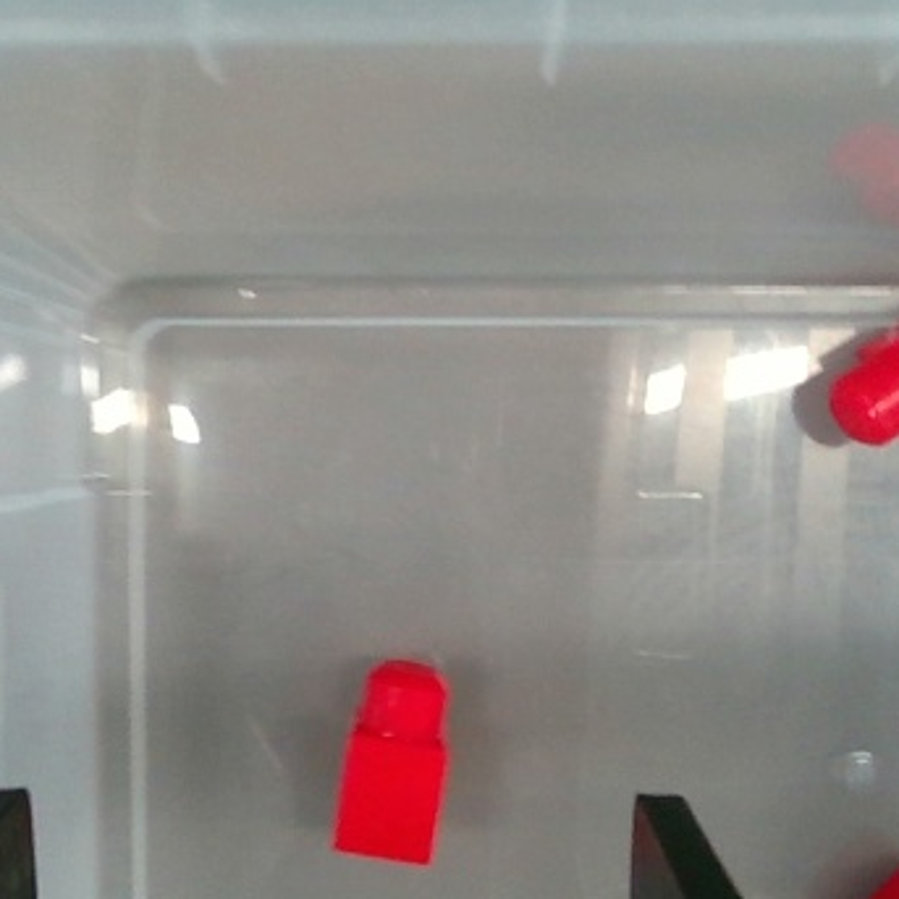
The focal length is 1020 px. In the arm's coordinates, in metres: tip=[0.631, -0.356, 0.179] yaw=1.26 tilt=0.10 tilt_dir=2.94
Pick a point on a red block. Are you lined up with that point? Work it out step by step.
Red block: at (394, 764)
Where the gripper would land: (371, 671)
Offset right in the image ~ 0.007 m
Offset up in the image ~ -0.026 m
Image right, in the arm's axes = (cos(yaw), sin(yaw)) = (cos(1.26), sin(1.26)) = (0.306, 0.952)
Image up, in the arm's axes = (-sin(yaw), cos(yaw)) = (-0.952, 0.306)
Move = offset right * image right + offset up * image up = 0.007 * (0.306, 0.952) + (-0.026) * (-0.952, 0.306) = (0.027, -0.001) m
New position = tip + move = (0.631, -0.356) + (0.027, -0.001) = (0.658, -0.357) m
Distance to move = sqrt(0.027**2 + (-0.001)**2) = 0.027 m
Lined up (within 0.02 m)? 0.027 >= 0.02, so no
